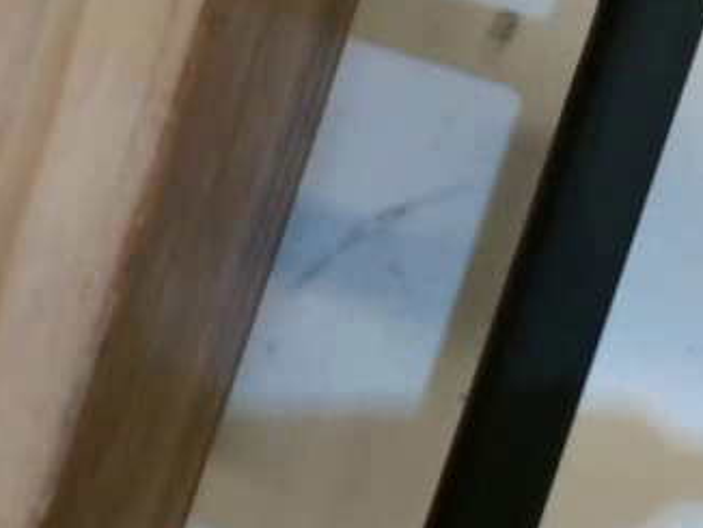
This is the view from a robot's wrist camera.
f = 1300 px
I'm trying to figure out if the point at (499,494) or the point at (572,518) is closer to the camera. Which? The point at (499,494), it seems.
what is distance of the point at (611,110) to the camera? Its depth is about 0.154 m.
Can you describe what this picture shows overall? This is a blurry close-up with a thick piece of brown wood slanting down the left side and a dark, straight bar slanting down the right. Between them is a pale, bluish-white patch with a faint dark streak across it, set against a tan background. More of the pale and tan colouring shows to the right of the dark bar.
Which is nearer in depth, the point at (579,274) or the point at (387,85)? That's the point at (579,274).
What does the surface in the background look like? It is a tan or beige surface with pale bluish-white patches on it.
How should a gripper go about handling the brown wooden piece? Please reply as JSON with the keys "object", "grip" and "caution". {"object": "brown wooden piece", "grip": "close gently on two opposite sides, if both can be reached", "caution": "only part of it is in view, so check whether it is fixed in place before pulling"}
